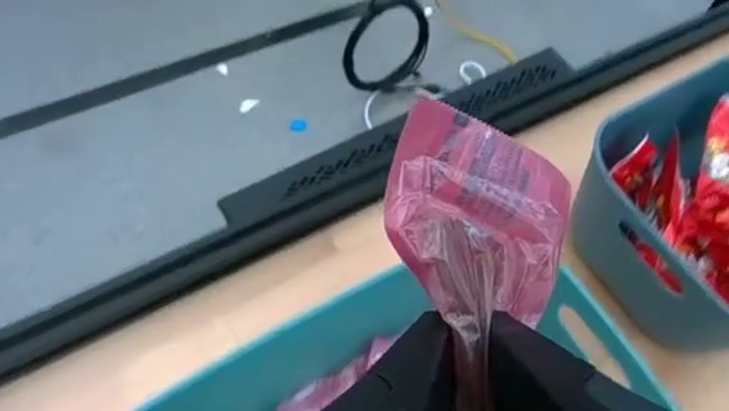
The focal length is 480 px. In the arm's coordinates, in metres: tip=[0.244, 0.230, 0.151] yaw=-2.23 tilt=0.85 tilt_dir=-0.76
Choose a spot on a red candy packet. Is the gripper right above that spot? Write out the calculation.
Red candy packet: at (478, 195)
Spot straight below the gripper: (472, 335)
Gap right in the image ~ -0.001 m
Gap up in the image ~ 0.027 m
Image right, in the arm's axes = (cos(yaw), sin(yaw)) = (cos(-2.23), sin(-2.23)) = (-0.612, -0.790)
Image up, in the arm's axes = (-sin(yaw), cos(yaw)) = (0.790, -0.612)
Move = gap right * image right + gap up * image up = -0.001 * (-0.612, -0.790) + 0.027 * (0.790, -0.612) = (0.022, -0.016) m
Target = tip + move = (0.244, 0.230) + (0.022, -0.016) = (0.266, 0.214) m
Distance to move = sqrt(0.022**2 + (-0.016)**2) = 0.027 m
Lined up (within 0.02 m)? 0.027 >= 0.02, so no
